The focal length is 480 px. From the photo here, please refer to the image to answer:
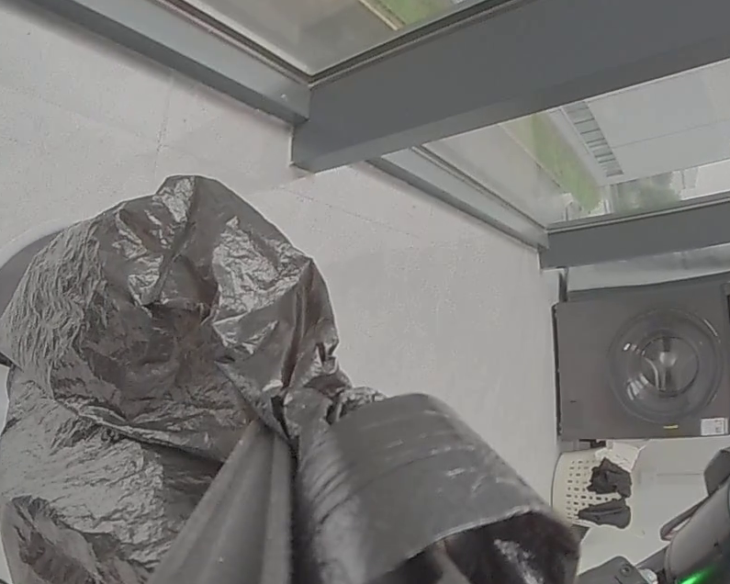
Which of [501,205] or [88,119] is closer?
[88,119]

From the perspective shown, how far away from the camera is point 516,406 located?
65.78 inches

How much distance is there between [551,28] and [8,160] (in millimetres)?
704

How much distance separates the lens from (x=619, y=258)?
182.7 cm

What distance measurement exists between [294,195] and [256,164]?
0.096 metres

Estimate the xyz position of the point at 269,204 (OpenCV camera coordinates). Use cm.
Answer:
(-15.7, -14.2, 77.4)

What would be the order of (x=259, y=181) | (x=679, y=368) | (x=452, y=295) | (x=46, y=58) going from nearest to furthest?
(x=46, y=58), (x=259, y=181), (x=452, y=295), (x=679, y=368)

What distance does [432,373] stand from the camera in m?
1.201

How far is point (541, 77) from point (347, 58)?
34.0cm

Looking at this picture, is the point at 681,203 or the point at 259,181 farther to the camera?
the point at 681,203

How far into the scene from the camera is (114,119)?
54.5 cm

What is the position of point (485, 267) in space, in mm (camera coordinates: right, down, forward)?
(374, -68, 1495)

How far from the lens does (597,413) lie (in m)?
1.994

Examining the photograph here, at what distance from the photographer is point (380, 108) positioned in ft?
2.327

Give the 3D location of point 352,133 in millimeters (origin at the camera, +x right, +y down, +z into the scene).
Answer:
(-17, -251, 738)

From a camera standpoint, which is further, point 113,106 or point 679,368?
point 679,368

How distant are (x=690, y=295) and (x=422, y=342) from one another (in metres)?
1.299

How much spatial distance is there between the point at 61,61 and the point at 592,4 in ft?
2.289

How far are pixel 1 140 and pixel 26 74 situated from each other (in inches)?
3.55

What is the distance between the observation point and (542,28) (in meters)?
0.563

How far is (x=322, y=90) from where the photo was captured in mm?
782

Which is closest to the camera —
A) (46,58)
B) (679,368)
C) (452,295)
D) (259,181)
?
(46,58)

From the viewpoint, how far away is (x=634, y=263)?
6.524ft
